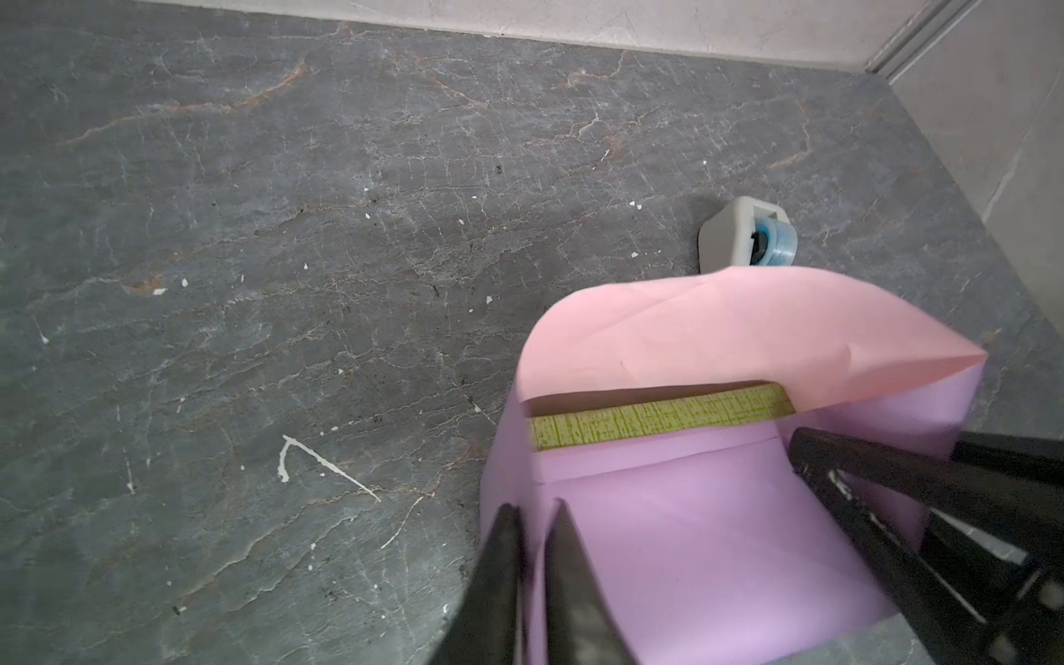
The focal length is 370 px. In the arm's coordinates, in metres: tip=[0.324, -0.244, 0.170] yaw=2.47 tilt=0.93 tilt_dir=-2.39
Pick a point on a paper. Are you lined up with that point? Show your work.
Paper: at (690, 547)
Spot straight below the gripper: (527, 529)
Offset right in the picture ≈ 0.059 m
Offset up in the picture ≈ -0.007 m
Picture right, in the arm's axes = (cos(yaw), sin(yaw)) = (cos(2.47), sin(2.47)) = (-0.783, 0.622)
Picture up, in the arm's axes = (-sin(yaw), cos(yaw)) = (-0.622, -0.783)
Move = offset right * picture right + offset up * picture up = 0.059 * (-0.783, 0.622) + (-0.007) * (-0.622, -0.783) = (-0.042, 0.042) m
New position = tip + move = (0.324, -0.244) + (-0.042, 0.042) = (0.282, -0.202) m
Length of the move = sqrt((-0.042)^2 + 0.042^2) = 0.059 m
Lined up (within 0.02 m)? 0.059 >= 0.02, so no
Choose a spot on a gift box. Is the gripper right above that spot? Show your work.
Gift box: at (655, 423)
Spot straight below the gripper: (527, 529)
Offset right in the picture ≈ 0.054 m
Offset up in the picture ≈ 0.032 m
Picture right, in the arm's axes = (cos(yaw), sin(yaw)) = (cos(2.47), sin(2.47)) = (-0.783, 0.622)
Picture up, in the arm's axes = (-sin(yaw), cos(yaw)) = (-0.622, -0.783)
Move = offset right * picture right + offset up * picture up = 0.054 * (-0.783, 0.622) + 0.032 * (-0.622, -0.783) = (-0.062, 0.009) m
New position = tip + move = (0.324, -0.244) + (-0.062, 0.009) = (0.262, -0.235) m
Length of the move = sqrt((-0.062)^2 + 0.009^2) = 0.063 m
Lined up (within 0.02 m)? 0.063 >= 0.02, so no
